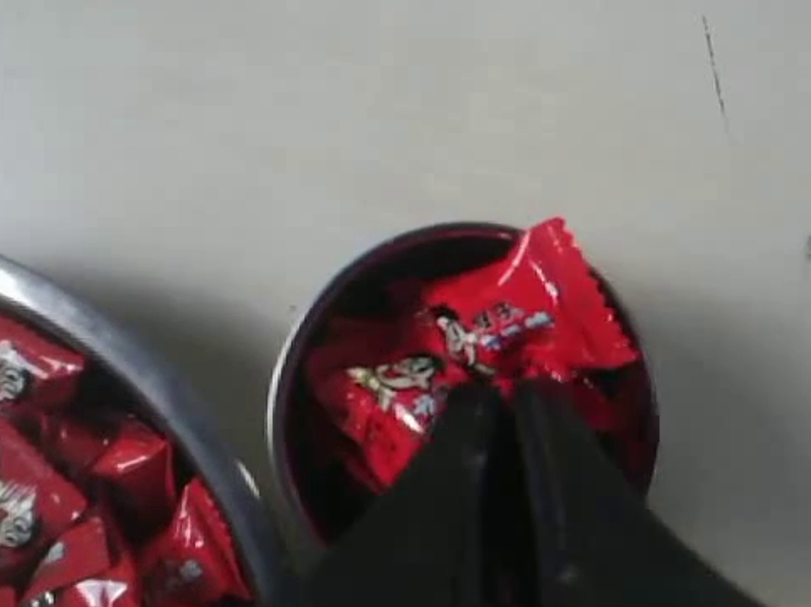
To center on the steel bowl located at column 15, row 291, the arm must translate left.
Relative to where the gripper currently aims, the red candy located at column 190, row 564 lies 2.8 inches to the left and 2.6 inches down.
